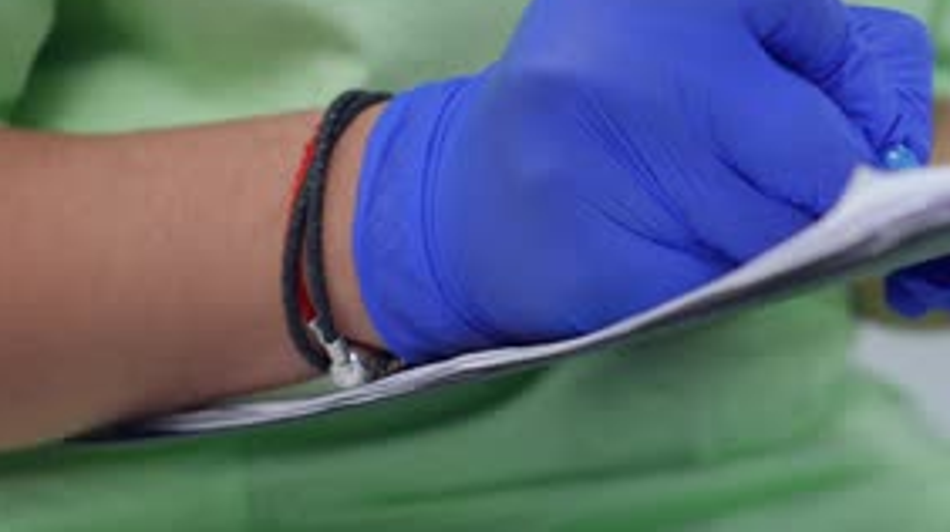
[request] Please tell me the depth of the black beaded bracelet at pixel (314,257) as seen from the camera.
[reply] I'd estimate 574 millimetres.
